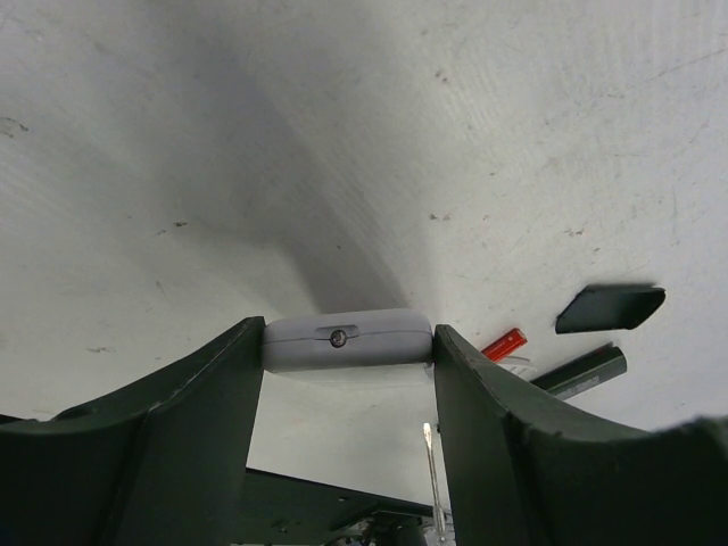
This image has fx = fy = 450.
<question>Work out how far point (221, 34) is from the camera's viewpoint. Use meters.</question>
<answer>0.115 m</answer>
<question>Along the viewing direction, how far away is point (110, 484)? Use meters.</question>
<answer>0.059 m</answer>
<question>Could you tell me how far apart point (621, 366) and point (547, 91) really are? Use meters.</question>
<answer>0.258 m</answer>
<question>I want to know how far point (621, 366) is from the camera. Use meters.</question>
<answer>0.333 m</answer>
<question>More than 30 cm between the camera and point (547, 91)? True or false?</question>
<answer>false</answer>
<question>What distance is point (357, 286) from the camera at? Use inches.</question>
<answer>8.1 in</answer>
